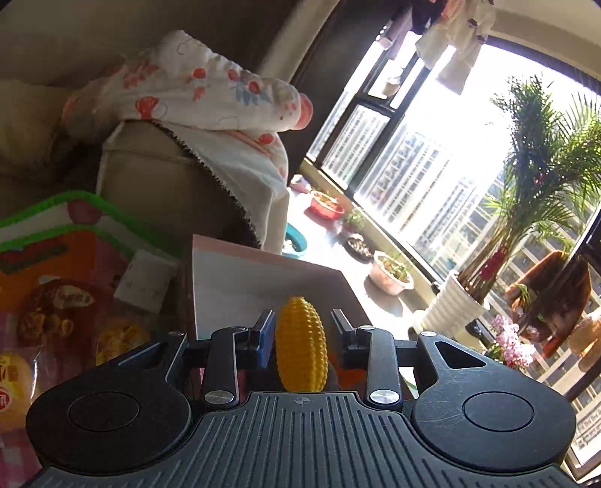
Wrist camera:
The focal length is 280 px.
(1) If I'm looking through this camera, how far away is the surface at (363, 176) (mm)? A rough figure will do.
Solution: That's 2643 millimeters.
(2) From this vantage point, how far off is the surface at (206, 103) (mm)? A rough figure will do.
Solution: Around 318 millimeters.
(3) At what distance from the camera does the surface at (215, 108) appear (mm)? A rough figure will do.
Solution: That's 326 millimeters.
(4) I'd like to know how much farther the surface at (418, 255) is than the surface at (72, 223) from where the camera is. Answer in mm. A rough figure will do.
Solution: The surface at (418, 255) is 1884 millimeters farther back.
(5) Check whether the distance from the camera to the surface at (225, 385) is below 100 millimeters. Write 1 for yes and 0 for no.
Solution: 1
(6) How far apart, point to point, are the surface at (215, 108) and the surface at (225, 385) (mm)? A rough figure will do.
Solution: Roughly 353 millimeters in a straight line.
